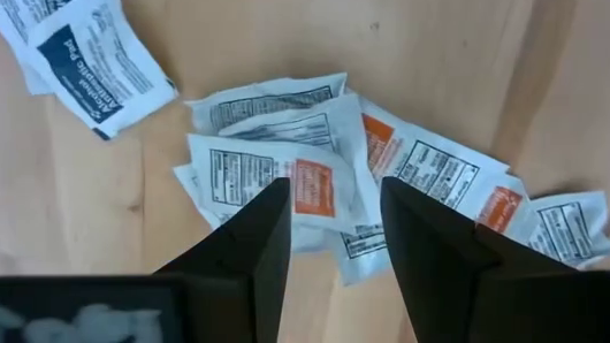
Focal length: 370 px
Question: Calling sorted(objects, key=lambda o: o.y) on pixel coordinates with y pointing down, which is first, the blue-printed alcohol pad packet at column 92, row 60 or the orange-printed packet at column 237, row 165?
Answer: the blue-printed alcohol pad packet

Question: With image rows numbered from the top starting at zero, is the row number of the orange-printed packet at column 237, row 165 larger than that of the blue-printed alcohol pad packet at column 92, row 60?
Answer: yes

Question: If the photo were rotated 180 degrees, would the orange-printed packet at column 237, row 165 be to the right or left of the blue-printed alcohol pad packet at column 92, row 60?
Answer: left

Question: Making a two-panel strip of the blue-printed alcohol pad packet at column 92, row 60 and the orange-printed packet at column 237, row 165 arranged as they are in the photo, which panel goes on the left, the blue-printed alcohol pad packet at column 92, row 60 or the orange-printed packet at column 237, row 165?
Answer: the blue-printed alcohol pad packet

